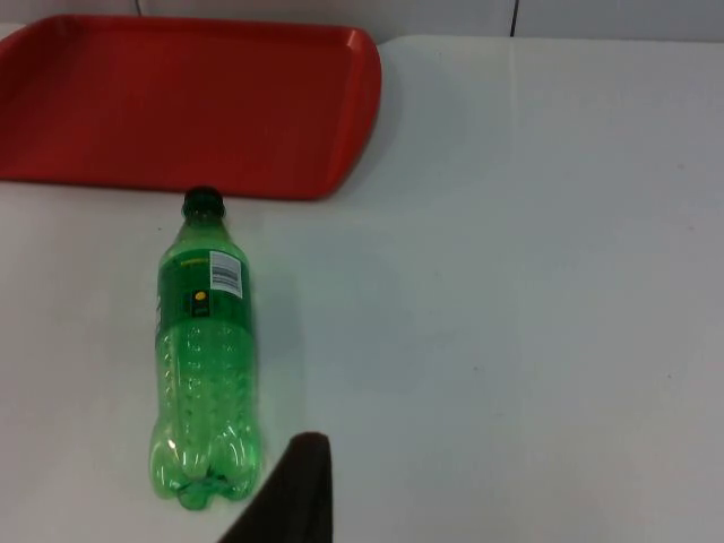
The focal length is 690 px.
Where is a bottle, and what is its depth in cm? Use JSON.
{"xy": [204, 352], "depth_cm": 40.9}
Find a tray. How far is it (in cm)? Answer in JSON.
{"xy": [181, 102], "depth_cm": 66.2}
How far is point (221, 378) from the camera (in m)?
0.41
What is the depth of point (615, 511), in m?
0.40
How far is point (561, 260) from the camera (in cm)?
52.6
